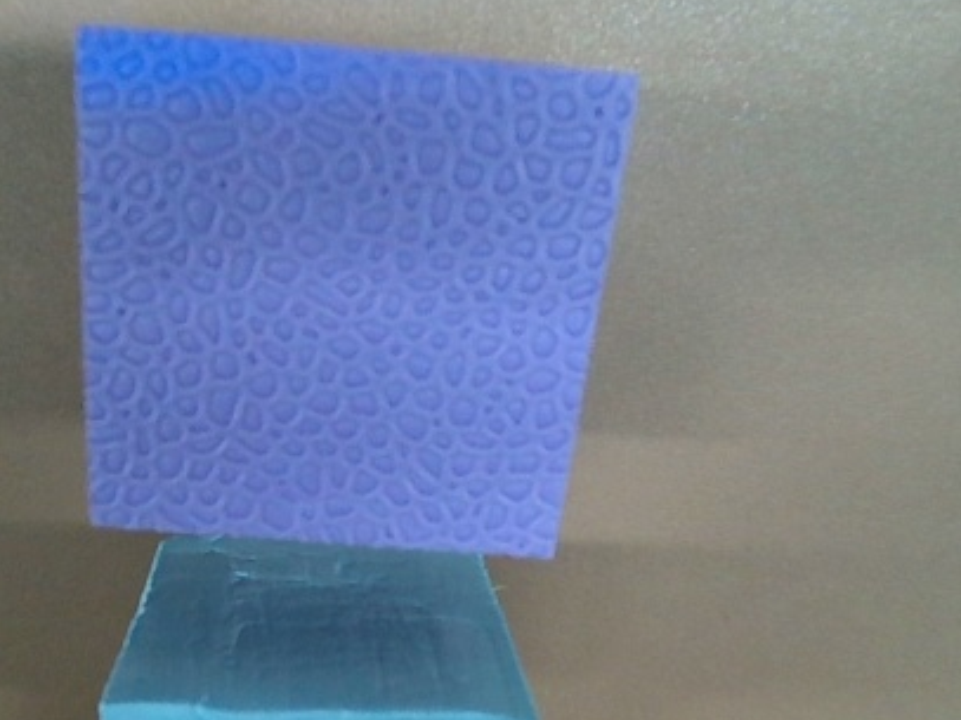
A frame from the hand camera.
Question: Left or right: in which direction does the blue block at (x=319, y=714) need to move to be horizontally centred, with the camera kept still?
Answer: Right

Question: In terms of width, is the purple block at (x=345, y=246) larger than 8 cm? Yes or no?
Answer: No

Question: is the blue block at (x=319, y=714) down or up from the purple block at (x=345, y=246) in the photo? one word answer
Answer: Down

